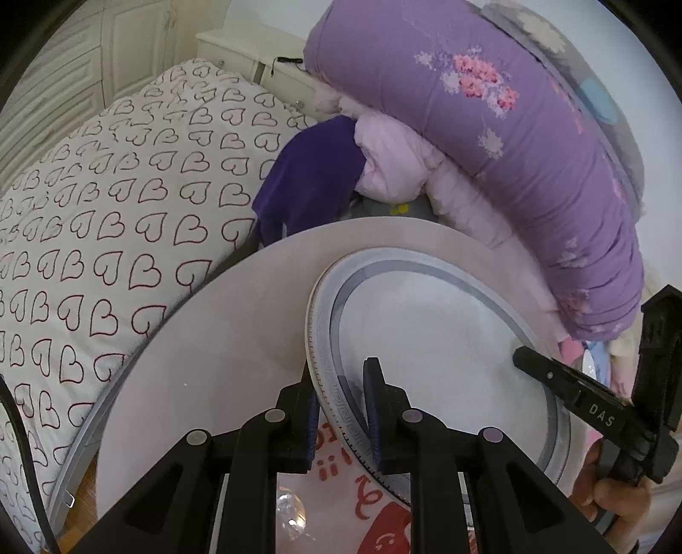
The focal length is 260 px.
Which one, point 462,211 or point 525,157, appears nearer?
point 525,157

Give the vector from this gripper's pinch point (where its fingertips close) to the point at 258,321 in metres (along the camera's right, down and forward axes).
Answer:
(-0.053, -0.019, 0.048)

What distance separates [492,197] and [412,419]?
1.751 feet

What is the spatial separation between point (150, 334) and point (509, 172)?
79.2 centimetres

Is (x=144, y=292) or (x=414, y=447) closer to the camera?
(x=414, y=447)

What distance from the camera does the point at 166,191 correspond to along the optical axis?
613mm

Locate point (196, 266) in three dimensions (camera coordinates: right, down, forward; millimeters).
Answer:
(-345, -76, 601)

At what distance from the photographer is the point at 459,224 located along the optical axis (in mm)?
581

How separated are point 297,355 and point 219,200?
65.5 cm

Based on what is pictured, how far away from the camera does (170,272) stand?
56.9cm

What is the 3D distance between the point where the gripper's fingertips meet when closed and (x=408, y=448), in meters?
0.065

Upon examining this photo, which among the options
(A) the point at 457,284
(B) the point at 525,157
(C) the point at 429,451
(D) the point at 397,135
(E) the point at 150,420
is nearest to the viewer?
(C) the point at 429,451

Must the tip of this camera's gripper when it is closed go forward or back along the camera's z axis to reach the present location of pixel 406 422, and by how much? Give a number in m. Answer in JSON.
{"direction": "back", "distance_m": 0.055}

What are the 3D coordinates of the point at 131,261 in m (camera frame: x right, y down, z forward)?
(-0.509, -0.088, 0.529)

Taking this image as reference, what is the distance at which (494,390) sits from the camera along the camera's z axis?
0.586 feet

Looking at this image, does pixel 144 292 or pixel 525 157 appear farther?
pixel 144 292

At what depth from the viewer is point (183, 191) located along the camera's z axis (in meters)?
0.636

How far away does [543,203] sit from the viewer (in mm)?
366

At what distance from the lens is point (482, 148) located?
369 millimetres

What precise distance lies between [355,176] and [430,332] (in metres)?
0.460

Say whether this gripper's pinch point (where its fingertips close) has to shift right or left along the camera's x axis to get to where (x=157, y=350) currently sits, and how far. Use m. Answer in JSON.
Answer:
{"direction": "left", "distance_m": 0.112}

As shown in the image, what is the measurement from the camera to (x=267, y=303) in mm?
186

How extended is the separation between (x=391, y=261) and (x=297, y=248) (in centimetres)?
8.1

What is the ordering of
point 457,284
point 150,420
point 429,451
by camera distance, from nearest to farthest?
1. point 429,451
2. point 150,420
3. point 457,284

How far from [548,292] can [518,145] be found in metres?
0.424

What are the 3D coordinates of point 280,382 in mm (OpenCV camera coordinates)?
(-36, 52, 162)

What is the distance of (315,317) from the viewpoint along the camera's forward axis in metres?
0.126
